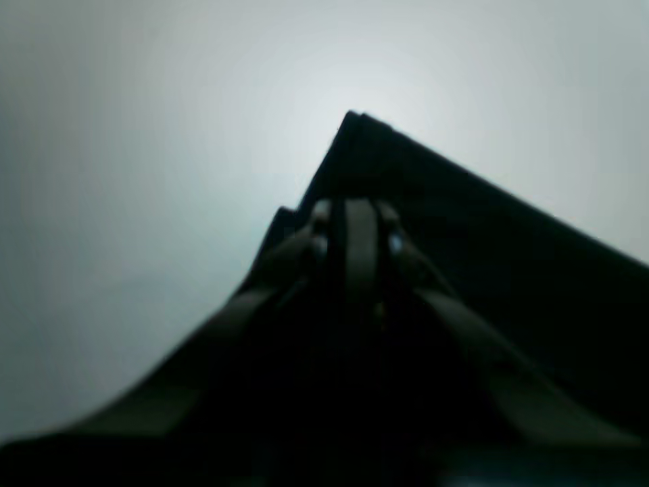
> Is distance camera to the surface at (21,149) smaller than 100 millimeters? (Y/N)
N
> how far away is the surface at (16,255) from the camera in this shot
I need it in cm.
Its depth is about 17.6 centimeters.
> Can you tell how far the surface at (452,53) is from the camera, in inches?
Roughly 8.6 inches from the viewpoint.
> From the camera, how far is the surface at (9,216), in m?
Estimated at 0.178 meters.
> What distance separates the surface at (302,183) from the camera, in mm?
The surface at (302,183) sits about 195 millimeters away.
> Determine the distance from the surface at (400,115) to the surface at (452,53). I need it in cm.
Somewhere around 5.6 centimeters.
